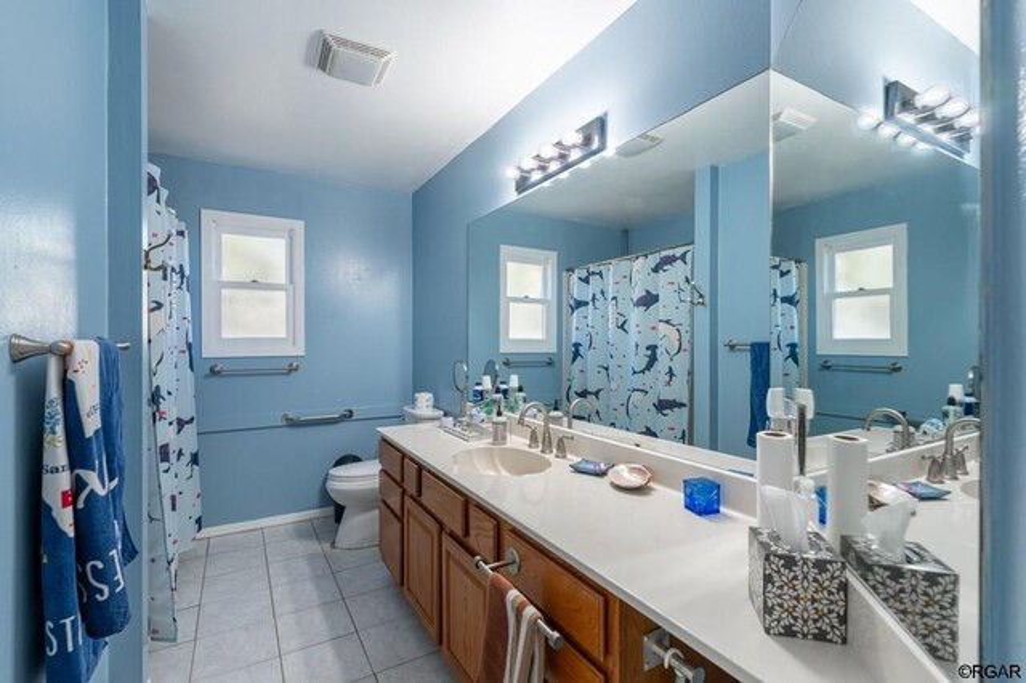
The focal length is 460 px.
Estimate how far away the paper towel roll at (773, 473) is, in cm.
104.4
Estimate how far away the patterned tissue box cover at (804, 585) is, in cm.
73.1
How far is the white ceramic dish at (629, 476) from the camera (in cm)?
148.4
